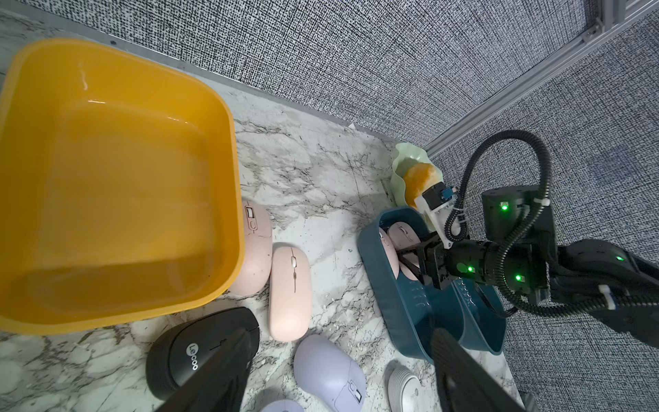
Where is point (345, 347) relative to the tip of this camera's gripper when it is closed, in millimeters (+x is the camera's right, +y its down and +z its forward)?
(12, 133, 232)

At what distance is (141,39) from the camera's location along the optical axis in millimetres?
325

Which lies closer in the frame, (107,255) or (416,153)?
(107,255)

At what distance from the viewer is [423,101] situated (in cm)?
60.2

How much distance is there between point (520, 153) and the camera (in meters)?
0.616

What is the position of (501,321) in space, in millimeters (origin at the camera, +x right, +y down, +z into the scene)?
(373, 235, 519)

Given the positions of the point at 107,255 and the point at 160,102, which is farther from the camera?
the point at 160,102

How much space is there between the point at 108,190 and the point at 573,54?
898 millimetres

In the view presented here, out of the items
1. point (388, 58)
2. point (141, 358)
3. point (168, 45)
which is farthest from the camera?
point (388, 58)

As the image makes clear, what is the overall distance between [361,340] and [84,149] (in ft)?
1.293

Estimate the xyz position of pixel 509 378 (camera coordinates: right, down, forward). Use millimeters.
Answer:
(427, 389, 567)

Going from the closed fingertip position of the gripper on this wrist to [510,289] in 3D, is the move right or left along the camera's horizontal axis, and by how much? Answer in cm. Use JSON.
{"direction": "right", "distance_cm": 21.3}

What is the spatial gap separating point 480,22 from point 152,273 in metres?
0.647

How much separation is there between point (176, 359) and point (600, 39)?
0.916 m

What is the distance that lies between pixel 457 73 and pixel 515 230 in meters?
0.445

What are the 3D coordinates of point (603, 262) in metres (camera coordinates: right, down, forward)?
(0.253, 0.047, 0.217)

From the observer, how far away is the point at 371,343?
35.7cm

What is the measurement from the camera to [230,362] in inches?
3.12

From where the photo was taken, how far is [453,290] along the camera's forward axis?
1.416 feet

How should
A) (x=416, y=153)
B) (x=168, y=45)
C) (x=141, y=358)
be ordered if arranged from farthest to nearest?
(x=416, y=153), (x=168, y=45), (x=141, y=358)

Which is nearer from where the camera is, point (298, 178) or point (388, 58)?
point (298, 178)

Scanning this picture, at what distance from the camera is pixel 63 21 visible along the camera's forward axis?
0.273 meters

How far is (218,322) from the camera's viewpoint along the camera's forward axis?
0.225m

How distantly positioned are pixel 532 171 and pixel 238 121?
70.3 cm

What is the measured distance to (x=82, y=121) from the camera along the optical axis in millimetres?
235

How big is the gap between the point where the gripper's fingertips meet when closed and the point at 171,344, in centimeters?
18.4

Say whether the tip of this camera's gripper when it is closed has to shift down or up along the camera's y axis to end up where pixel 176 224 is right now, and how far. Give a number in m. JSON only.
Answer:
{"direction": "up", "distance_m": 0.035}
